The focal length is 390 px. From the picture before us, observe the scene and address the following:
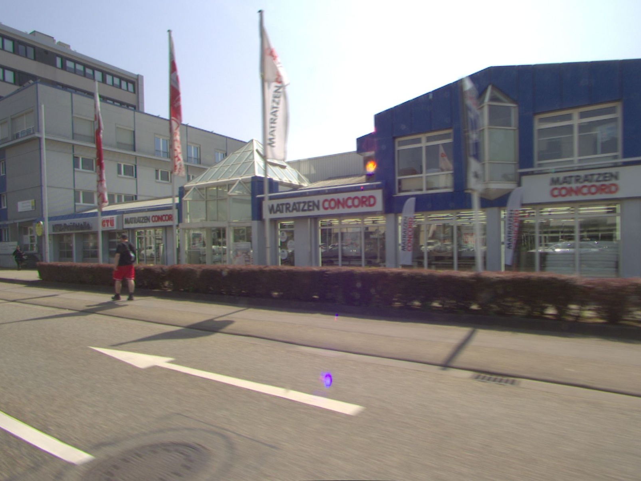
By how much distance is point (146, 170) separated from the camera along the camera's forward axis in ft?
132

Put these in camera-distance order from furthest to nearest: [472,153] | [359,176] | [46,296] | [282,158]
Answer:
[359,176]
[46,296]
[282,158]
[472,153]

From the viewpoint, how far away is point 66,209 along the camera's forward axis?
34.3 meters

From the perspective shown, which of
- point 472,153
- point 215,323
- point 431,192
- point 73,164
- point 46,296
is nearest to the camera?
point 472,153

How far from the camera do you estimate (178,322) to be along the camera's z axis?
814 cm

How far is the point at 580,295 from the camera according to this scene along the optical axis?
6.13 meters

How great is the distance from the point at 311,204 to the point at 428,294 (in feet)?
35.1

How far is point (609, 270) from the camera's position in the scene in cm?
1196

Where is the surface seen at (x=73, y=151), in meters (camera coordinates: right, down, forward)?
(-20.74, -7.19, 34.79)

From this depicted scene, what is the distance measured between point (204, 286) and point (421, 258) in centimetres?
1083

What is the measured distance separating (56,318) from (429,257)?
1466 centimetres

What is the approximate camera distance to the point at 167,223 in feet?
76.6

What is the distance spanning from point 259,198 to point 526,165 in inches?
463

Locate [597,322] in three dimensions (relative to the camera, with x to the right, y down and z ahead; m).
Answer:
(4.64, 1.32, 6.29)

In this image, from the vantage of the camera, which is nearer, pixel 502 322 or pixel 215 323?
pixel 502 322

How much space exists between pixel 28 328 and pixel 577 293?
33.0 ft

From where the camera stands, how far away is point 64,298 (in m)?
12.0

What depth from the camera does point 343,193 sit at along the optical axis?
16.6 m

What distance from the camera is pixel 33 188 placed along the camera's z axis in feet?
111

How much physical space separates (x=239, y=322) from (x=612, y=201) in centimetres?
1182

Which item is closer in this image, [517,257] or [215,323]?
[215,323]

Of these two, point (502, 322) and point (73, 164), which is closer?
point (502, 322)

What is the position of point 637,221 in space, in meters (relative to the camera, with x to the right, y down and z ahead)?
(9.57, -0.57, 11.27)
